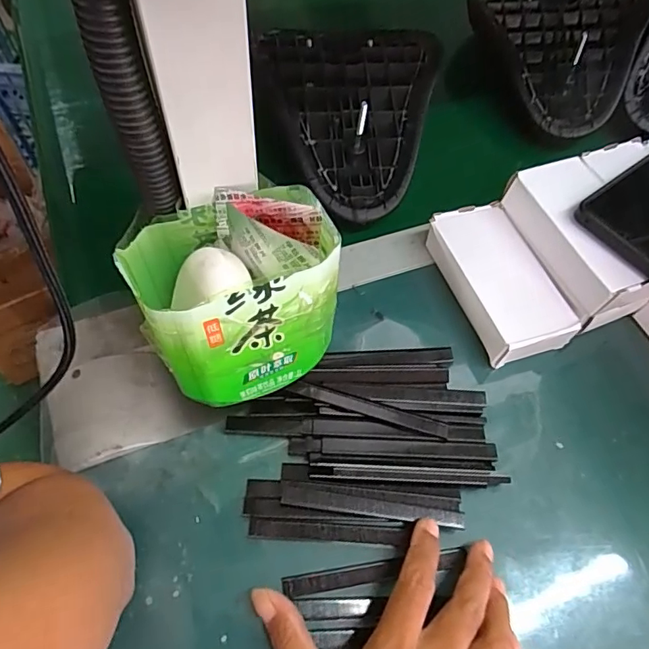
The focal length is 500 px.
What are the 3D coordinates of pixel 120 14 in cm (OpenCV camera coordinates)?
(-7.6, -11.6, 18.8)

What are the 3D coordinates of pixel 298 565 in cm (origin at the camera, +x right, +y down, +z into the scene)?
(-1.5, 14.0, 29.4)

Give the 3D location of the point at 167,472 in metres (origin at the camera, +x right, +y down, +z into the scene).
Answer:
(-0.099, 0.094, 0.318)

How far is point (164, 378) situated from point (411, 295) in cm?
20.1

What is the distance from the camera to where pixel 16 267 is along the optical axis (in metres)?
0.880

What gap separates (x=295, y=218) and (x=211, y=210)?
0.048 m

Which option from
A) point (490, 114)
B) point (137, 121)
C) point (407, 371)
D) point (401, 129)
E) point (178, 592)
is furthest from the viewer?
point (490, 114)

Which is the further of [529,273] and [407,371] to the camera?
[529,273]

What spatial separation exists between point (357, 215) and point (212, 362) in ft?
0.718

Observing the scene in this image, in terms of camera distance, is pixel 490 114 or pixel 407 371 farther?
pixel 490 114

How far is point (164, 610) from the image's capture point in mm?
281

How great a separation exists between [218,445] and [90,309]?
13.9 cm

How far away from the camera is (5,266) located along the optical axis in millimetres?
869

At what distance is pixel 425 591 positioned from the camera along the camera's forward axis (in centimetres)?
25.6

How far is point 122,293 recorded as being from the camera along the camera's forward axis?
359 millimetres

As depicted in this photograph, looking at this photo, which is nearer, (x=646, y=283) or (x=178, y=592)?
(x=178, y=592)

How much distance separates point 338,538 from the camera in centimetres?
30.2

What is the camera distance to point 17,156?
114.7 centimetres

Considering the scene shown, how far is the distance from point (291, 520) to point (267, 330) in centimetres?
12.4

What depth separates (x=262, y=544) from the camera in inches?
11.82

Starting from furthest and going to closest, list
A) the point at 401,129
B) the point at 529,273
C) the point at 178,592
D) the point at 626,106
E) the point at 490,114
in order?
the point at 490,114 > the point at 626,106 > the point at 401,129 > the point at 529,273 > the point at 178,592

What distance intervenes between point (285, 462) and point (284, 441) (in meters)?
0.014

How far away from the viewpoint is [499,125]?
0.683 meters
